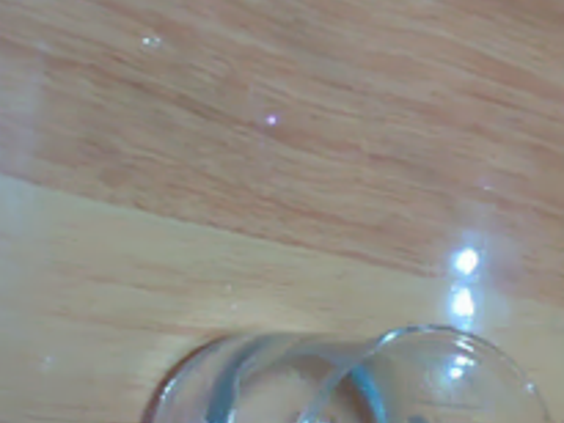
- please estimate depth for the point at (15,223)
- Its depth is about 0.361m.
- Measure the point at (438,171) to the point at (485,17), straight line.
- About 0.057m, straight-line.
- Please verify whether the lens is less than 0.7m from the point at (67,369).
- Yes.
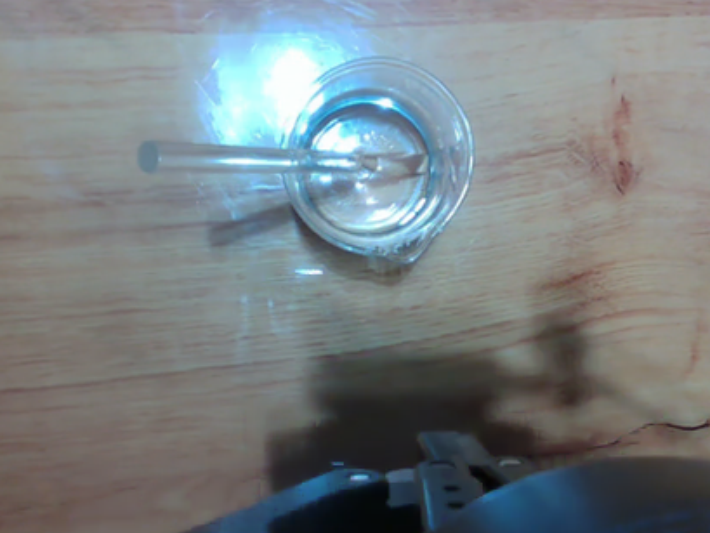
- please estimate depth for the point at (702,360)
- Its depth is about 0.439m.
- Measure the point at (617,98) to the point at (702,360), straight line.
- About 0.149m, straight-line.
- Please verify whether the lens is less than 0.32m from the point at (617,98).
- No.
